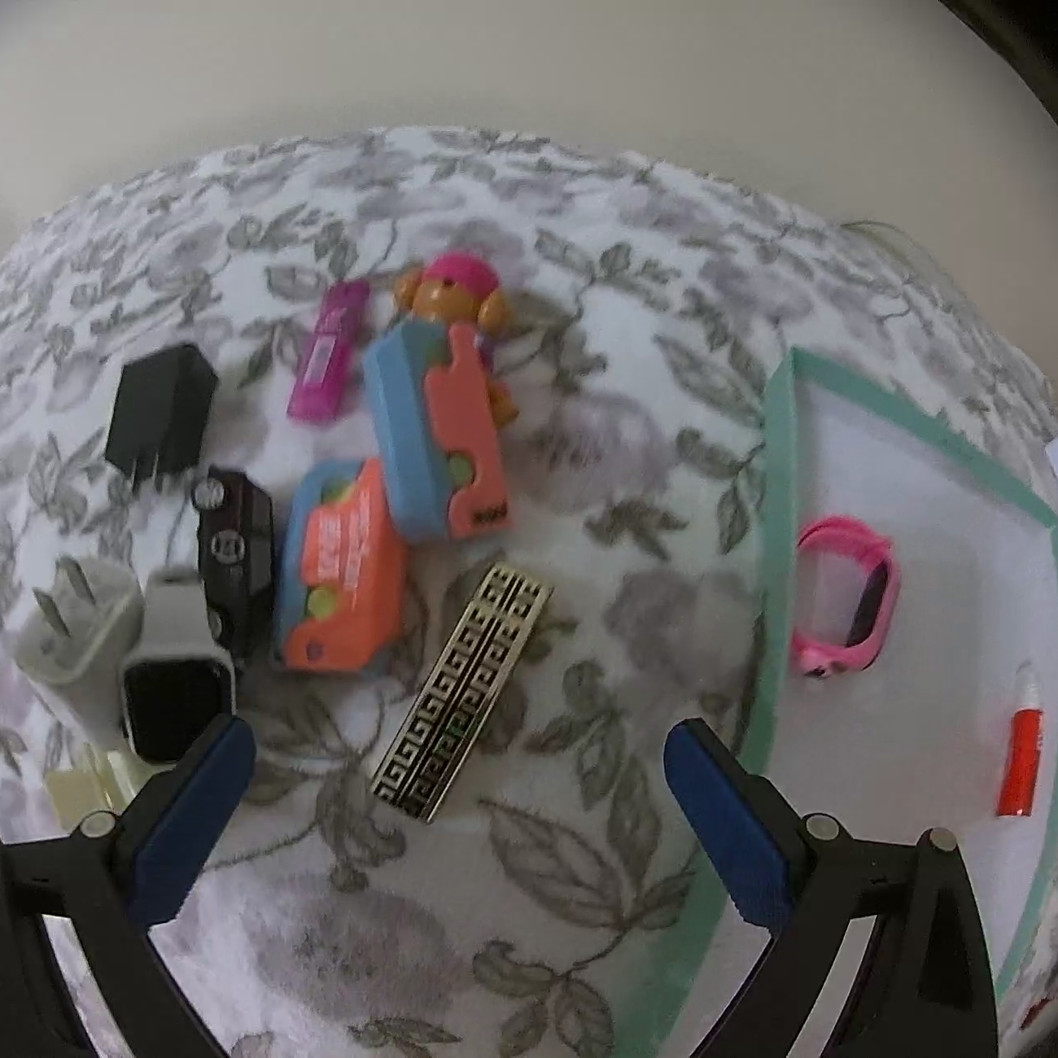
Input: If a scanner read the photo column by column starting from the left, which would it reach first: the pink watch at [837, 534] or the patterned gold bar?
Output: The patterned gold bar
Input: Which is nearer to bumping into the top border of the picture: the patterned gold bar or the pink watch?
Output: The pink watch
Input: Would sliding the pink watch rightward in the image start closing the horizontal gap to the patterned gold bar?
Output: No
